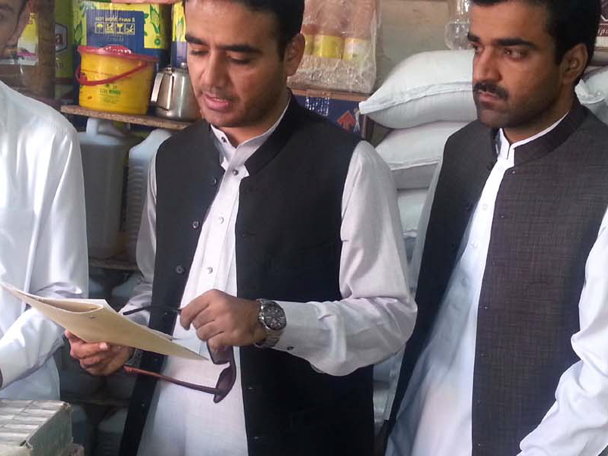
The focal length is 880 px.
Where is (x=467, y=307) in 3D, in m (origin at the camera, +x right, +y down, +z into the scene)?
(0.31, 0.15, 1.66)

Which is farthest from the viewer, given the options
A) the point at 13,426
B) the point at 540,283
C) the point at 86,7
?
the point at 86,7

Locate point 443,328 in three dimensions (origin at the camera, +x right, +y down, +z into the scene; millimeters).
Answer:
(269, 194, 1700)

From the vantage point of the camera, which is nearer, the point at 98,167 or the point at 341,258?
the point at 341,258

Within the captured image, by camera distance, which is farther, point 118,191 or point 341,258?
point 118,191

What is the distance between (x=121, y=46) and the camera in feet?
8.72

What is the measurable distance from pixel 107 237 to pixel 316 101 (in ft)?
2.51

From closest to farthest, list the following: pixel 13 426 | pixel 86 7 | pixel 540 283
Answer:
pixel 13 426 → pixel 540 283 → pixel 86 7

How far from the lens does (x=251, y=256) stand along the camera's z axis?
5.20 ft

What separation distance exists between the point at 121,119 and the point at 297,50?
1213 millimetres

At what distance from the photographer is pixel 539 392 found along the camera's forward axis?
1548mm

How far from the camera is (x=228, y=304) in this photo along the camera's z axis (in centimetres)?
131

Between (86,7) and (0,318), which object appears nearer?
(0,318)

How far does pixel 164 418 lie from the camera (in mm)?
1646

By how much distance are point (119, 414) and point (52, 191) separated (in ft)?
4.60

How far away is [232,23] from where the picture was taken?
1483mm

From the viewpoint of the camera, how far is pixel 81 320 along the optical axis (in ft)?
3.48

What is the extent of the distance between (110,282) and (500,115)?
1.61 m

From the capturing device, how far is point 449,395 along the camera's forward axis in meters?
1.66

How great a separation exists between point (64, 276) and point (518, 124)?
873 millimetres

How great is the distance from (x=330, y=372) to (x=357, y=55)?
131 cm

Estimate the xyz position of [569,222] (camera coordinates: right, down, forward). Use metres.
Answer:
(0.46, -0.01, 1.54)

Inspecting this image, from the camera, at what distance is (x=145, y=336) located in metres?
1.08
